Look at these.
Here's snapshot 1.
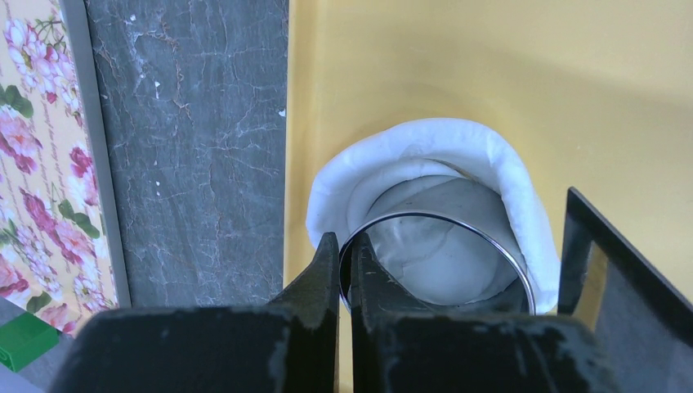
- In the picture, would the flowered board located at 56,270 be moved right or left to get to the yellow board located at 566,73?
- right
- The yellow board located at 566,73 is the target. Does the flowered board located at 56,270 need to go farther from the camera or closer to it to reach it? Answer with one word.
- closer
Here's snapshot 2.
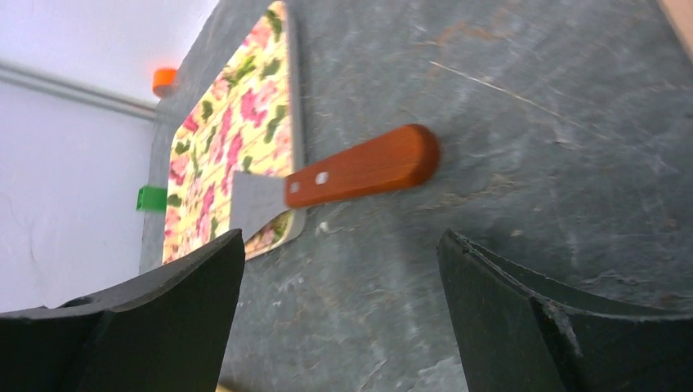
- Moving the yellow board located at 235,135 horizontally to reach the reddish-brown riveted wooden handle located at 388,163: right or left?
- right
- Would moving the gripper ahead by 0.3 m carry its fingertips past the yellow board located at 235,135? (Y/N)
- Y
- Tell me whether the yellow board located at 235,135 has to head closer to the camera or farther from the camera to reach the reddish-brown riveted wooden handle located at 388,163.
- closer
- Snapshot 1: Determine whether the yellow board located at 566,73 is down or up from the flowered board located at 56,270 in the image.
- up
